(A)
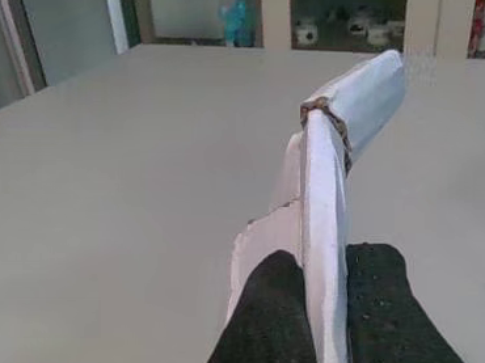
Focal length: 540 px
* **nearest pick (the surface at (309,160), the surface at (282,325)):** The surface at (282,325).
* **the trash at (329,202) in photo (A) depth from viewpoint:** 8.3 cm.
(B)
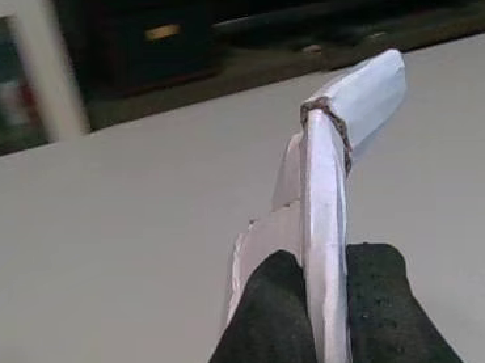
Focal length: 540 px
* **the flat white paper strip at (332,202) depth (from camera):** 8.5 cm.
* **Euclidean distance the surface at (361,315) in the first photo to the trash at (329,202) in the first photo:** 2.0 cm.
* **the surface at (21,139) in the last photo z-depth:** 104.8 cm.
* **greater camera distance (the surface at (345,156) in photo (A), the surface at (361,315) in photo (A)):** The surface at (345,156) in photo (A).
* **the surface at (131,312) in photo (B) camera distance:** 32.9 cm.
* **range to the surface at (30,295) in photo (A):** 29.2 cm.
